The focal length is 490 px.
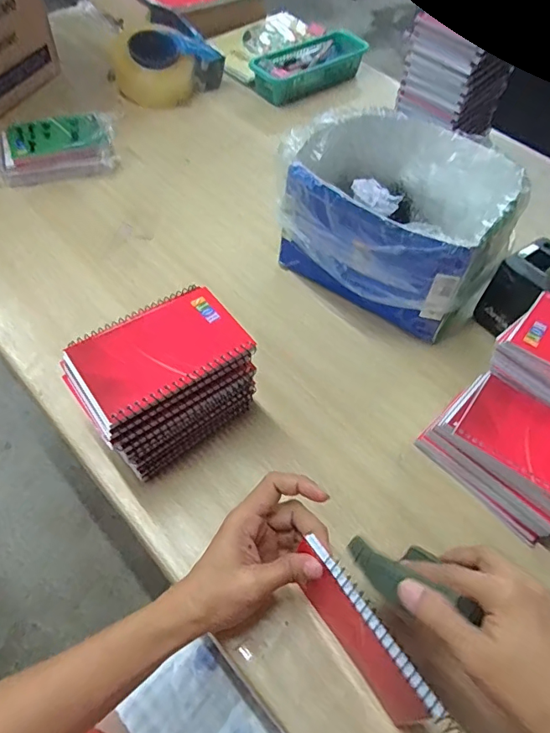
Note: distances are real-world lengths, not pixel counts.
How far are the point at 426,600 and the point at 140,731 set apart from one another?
13.10 inches

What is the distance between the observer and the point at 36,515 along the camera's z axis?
4.488ft

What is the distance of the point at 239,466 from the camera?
464 millimetres

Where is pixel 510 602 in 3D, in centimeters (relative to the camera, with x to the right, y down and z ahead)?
(13.9, 14.0, 29.0)

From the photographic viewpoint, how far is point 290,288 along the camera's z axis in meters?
0.62

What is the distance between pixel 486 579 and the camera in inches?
12.12

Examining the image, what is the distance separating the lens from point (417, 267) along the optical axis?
0.47 meters

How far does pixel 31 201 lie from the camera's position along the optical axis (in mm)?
688

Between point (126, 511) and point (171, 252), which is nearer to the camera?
point (126, 511)

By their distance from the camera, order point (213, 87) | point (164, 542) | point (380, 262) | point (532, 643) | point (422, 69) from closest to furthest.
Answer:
point (532, 643)
point (164, 542)
point (380, 262)
point (422, 69)
point (213, 87)

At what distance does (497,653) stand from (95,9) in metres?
1.35

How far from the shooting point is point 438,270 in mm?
475

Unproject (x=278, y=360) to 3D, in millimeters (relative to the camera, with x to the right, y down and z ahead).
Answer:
(4, -7, 547)

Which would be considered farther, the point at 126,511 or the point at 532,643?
the point at 126,511

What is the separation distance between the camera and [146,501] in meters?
0.44

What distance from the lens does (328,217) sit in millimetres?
508

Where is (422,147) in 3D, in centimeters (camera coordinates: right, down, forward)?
(18.0, -26.9, 60.0)

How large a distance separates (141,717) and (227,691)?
8.9 centimetres

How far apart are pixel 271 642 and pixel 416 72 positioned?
65.3 cm

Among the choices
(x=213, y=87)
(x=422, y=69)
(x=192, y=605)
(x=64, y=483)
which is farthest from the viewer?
(x=64, y=483)

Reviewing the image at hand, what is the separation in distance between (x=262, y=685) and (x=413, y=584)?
0.15 metres

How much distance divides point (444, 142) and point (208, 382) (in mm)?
424
